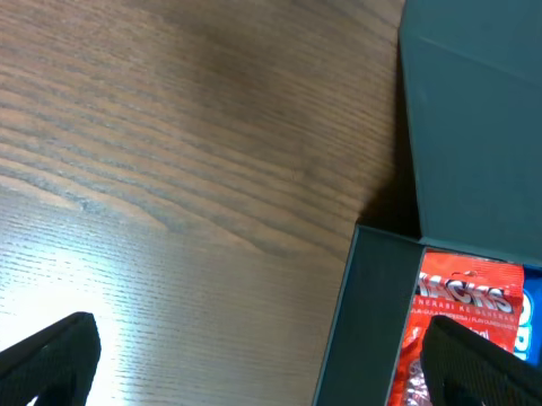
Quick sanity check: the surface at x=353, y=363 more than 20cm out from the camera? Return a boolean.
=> True
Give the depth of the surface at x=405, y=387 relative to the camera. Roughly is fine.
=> Approximately 25cm
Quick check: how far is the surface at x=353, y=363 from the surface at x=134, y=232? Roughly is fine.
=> Approximately 19cm
